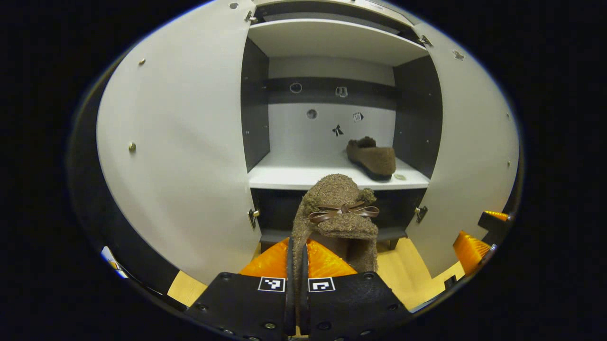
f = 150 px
Work out how far the spot at (326,102) is from the camera's viewpoint. Answer in metres. Leave out the unit.
0.480

Is the spot at (173,187) or the spot at (199,126) the nearer one?
spot at (173,187)

The spot at (230,119) is how far from the camera (metres)? Leave out the unit.
0.239

